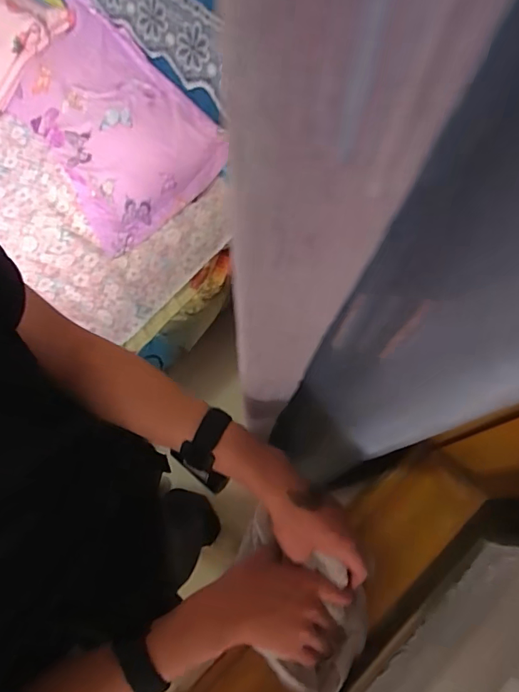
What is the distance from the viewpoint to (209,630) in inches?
14.73

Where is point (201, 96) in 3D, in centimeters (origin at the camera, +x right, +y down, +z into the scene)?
(-16.6, -70.1, 138.3)

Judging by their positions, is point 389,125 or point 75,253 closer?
point 389,125

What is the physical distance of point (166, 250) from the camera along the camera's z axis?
1305mm

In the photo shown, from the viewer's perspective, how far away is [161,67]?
1.432m

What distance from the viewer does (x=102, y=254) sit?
1.282 m

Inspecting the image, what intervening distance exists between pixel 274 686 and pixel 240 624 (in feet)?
0.552

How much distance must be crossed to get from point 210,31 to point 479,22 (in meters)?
1.392

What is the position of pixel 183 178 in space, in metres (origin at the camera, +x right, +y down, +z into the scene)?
(-0.213, -0.454, 1.310)

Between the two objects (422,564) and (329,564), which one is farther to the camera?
(422,564)

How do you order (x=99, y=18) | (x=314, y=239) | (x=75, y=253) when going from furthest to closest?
(x=99, y=18) > (x=75, y=253) > (x=314, y=239)

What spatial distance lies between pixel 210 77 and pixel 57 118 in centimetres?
47.6

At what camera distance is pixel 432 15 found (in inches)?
4.19

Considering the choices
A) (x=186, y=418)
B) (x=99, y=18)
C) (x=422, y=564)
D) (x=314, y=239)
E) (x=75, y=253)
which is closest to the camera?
(x=314, y=239)

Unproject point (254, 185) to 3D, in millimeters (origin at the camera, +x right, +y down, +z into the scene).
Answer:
(-2, -55, 166)

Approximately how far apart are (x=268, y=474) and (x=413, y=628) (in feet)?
0.711

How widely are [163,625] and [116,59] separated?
64.31 inches

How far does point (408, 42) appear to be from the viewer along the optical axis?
0.111m

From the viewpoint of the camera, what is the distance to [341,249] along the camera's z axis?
0.634ft

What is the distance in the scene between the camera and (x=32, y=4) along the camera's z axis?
1542mm

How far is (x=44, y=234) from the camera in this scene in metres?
1.319

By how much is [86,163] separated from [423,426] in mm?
1279

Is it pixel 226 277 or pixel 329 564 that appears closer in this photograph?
pixel 329 564
